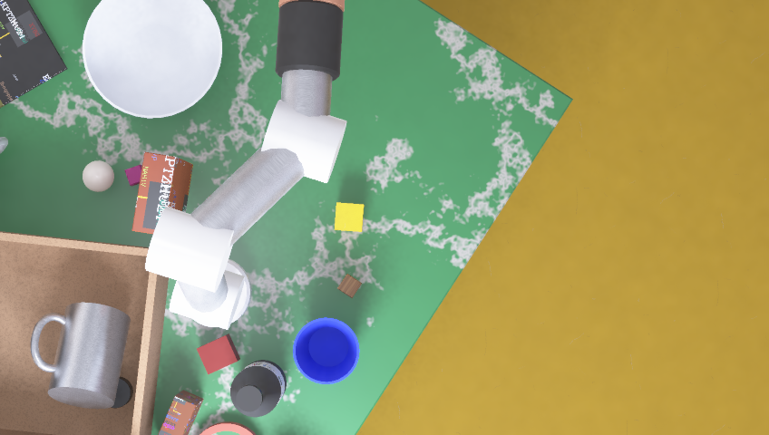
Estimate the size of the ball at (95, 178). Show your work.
Real size ~ 3.9 cm
Endpoints: (87, 187), (109, 165)
Size in pixels = sqrt((109 - 87)**2 + (187 - 165)**2) = 31 px
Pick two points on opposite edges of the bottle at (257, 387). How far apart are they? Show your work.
Real size ~ 5.8 cm
Endpoints: (241, 371), (276, 405)
Size in pixels = sqrt((276 - 241)**2 + (405 - 371)**2) = 49 px
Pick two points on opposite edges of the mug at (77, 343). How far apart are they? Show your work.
Real size ~ 12.7 cm
Endpoints: (66, 403), (85, 303)
Size in pixels = sqrt((85 - 66)**2 + (403 - 303)**2) = 102 px
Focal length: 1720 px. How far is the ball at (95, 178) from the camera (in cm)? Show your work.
Depth = focal length * real size / size in pixels = 1720 * 3.9 / 31 = 216.4 cm
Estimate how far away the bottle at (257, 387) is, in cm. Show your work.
Depth = focal length * real size / size in pixels = 1720 * 5.8 / 49 = 203.6 cm
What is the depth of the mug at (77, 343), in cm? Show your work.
Depth = focal length * real size / size in pixels = 1720 * 12.7 / 102 = 214.2 cm
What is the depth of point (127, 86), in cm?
219.8
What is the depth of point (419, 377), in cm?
282.6
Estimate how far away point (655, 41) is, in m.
2.837
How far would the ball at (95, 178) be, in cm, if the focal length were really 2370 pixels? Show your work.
Depth = focal length * real size / size in pixels = 2370 * 3.9 / 31 = 298.2 cm
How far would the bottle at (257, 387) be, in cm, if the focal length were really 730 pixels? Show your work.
Depth = focal length * real size / size in pixels = 730 * 5.8 / 49 = 86.4 cm
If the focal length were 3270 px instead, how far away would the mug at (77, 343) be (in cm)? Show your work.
Depth = focal length * real size / size in pixels = 3270 * 12.7 / 102 = 407.1 cm
